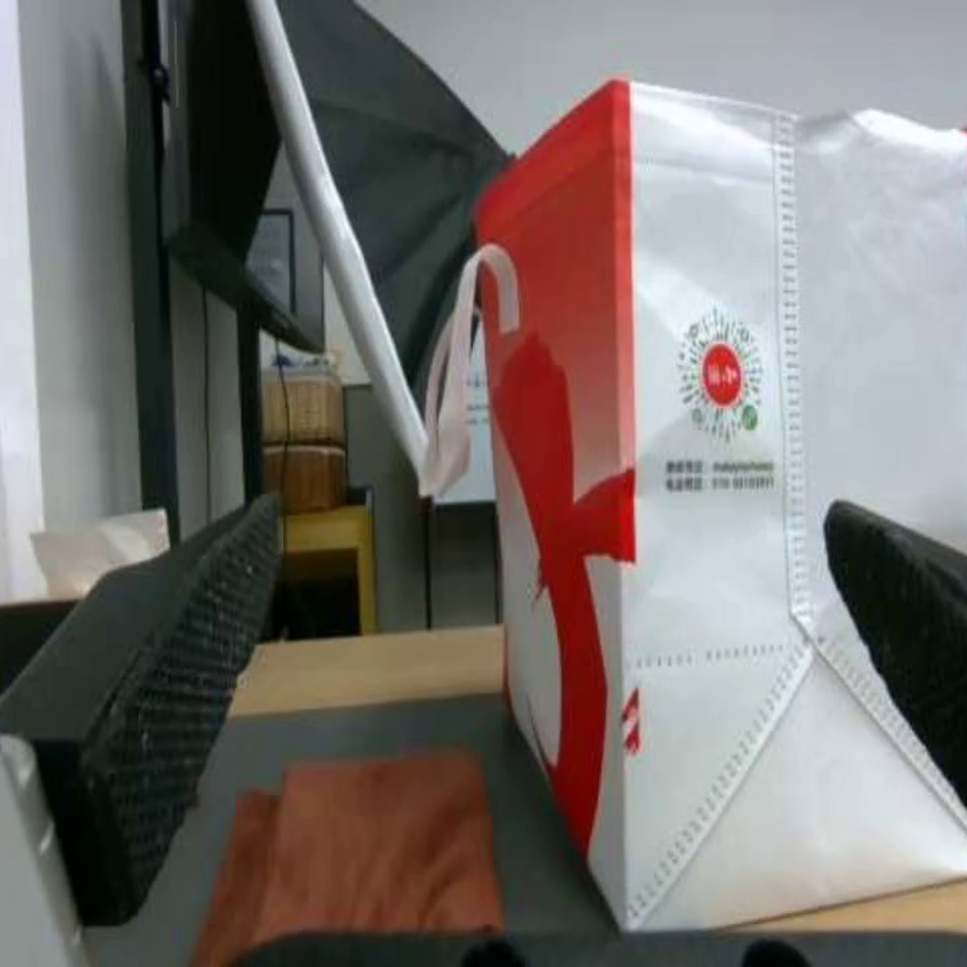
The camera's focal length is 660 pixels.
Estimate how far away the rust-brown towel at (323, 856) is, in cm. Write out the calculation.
Real size: about 14.5 cm
Edge pixels: (219, 870), (490, 834)
Size in the image = sqrt((490 - 219)^2 + (870 - 834)^2) = 273 px
Depth = focal length * real size / size in the image = 660 * 14.5 / 273 = 35.1 cm
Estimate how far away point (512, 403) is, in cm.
39.0
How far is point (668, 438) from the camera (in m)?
0.297
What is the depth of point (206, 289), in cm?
111.2
